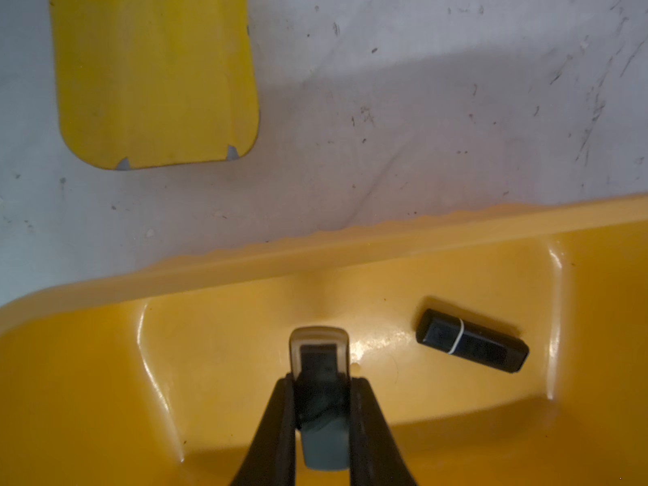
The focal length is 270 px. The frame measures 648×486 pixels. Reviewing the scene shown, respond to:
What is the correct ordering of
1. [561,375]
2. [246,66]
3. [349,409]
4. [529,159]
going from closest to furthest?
[349,409], [246,66], [529,159], [561,375]

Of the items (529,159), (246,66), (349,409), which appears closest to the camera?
(349,409)

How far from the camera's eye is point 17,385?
88 mm

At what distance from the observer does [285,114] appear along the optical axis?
0.118 metres

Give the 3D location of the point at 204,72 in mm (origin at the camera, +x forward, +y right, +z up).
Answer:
(103, -45, 60)

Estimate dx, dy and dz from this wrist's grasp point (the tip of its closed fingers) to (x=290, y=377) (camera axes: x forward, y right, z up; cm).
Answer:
(-1.1, -1.2, 1.1)

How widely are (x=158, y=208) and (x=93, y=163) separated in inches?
1.23

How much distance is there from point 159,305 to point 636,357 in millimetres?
229

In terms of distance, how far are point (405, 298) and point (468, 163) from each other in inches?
2.59

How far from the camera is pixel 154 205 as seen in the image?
12.8cm

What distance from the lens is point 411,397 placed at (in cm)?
15.0

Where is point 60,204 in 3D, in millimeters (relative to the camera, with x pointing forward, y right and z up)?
(128, -122, 17)

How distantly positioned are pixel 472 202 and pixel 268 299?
107 mm

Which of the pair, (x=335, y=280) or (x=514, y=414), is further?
(x=514, y=414)

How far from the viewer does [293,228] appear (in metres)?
0.130

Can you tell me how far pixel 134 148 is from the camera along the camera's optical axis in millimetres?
103

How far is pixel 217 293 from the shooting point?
0.135 m

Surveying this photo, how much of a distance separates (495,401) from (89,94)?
0.759 ft

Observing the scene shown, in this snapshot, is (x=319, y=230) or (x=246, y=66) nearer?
(x=246, y=66)

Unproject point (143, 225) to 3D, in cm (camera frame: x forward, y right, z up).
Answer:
(13.0, -8.5, 0.8)

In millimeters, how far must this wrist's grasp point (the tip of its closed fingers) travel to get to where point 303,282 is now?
50

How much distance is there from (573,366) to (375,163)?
0.148 meters

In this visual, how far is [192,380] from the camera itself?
0.482ft

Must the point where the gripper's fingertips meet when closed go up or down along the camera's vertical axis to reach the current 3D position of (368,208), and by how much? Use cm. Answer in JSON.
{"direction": "up", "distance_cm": 6.5}

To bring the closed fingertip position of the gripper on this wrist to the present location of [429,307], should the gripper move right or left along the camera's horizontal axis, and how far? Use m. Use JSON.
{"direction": "right", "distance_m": 0.051}

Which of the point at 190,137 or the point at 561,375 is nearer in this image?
the point at 190,137

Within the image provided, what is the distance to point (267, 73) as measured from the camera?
0.374ft
